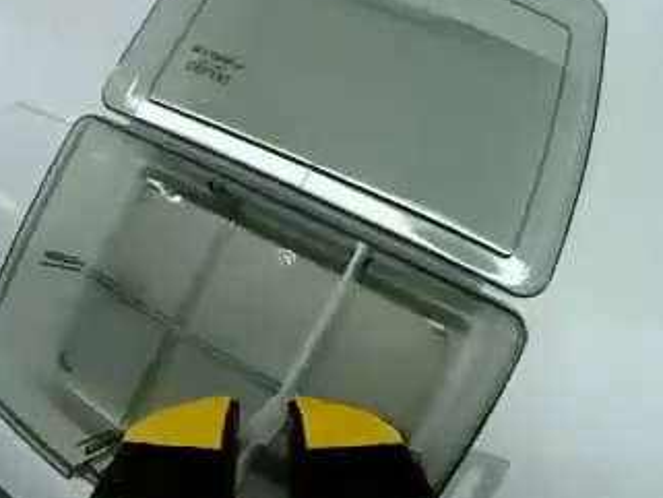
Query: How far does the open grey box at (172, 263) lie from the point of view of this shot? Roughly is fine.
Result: 17cm
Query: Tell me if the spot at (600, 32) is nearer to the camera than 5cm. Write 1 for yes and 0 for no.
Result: 0
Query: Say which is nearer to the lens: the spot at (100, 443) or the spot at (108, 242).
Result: the spot at (100, 443)
